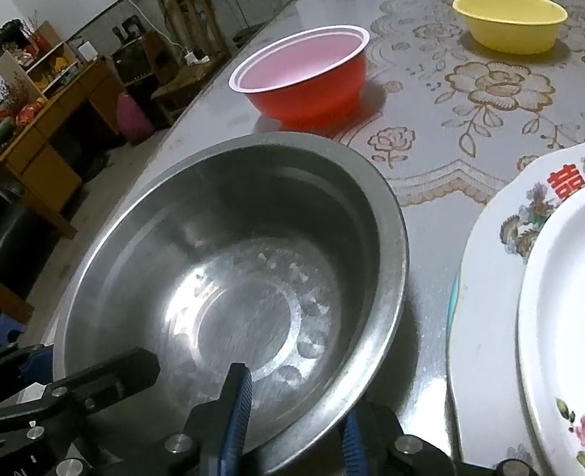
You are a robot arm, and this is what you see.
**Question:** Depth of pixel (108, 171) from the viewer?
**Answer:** 2430 mm

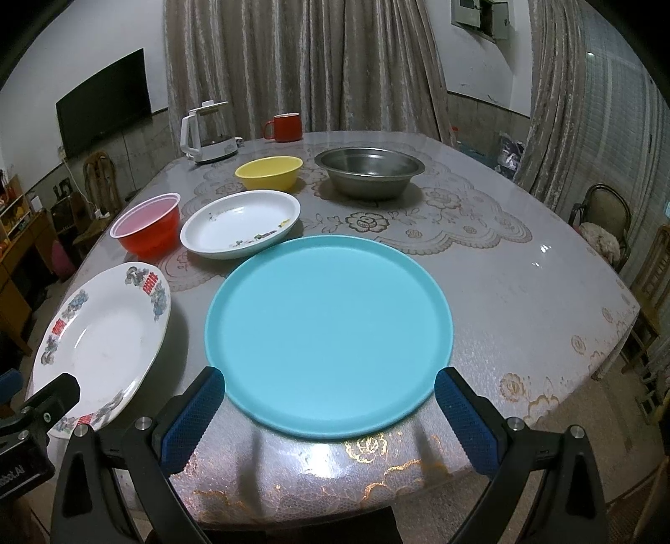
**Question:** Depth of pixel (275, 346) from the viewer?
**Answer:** 193 mm

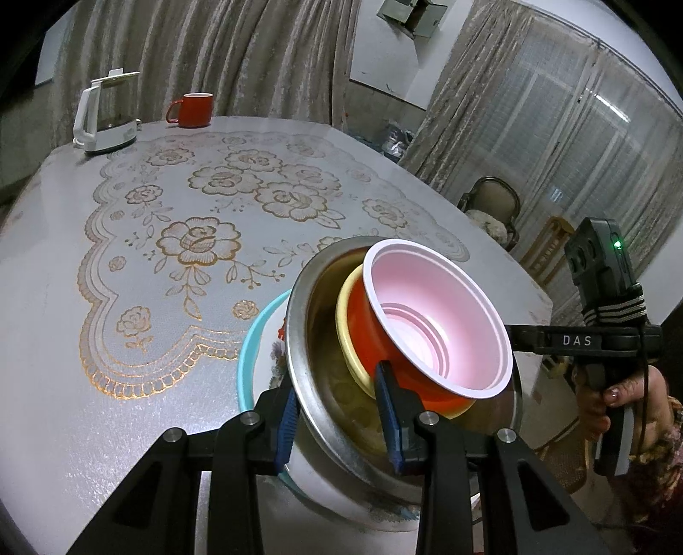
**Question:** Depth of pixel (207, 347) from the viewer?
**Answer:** 173 mm

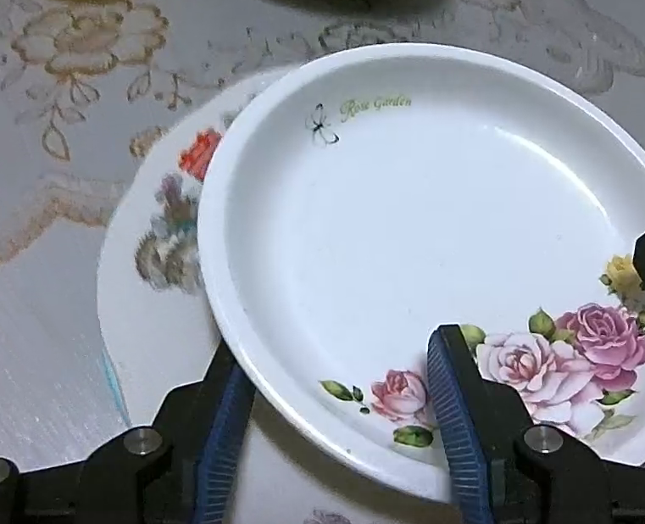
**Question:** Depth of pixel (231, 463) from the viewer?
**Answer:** 94 mm

